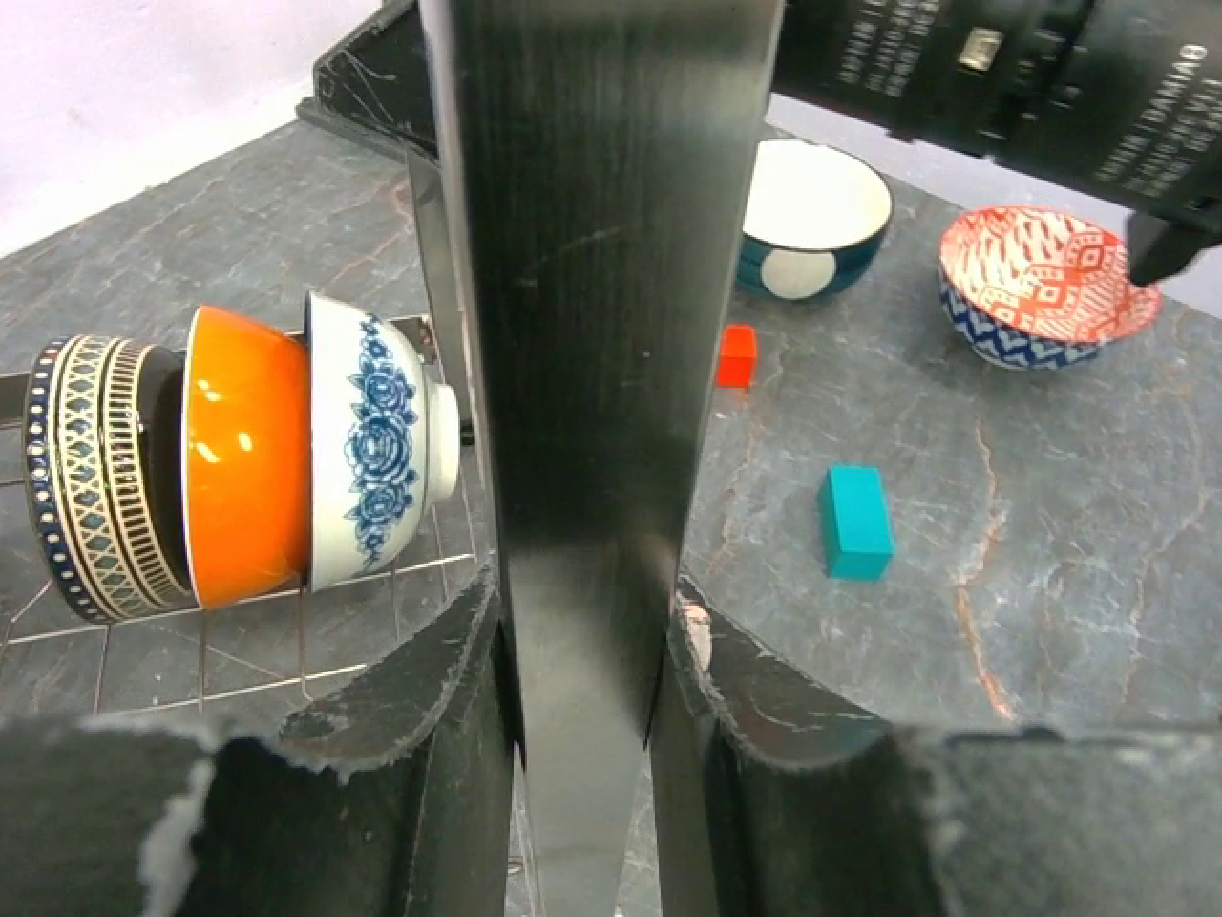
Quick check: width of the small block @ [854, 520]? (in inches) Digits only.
1.2

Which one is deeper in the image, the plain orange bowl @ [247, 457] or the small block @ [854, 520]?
small block

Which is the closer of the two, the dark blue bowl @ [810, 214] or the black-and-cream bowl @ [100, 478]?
black-and-cream bowl

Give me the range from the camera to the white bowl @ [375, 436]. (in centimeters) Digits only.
28.6

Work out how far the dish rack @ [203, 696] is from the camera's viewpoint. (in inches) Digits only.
14.0

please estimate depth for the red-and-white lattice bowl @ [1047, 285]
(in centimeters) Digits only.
49.6

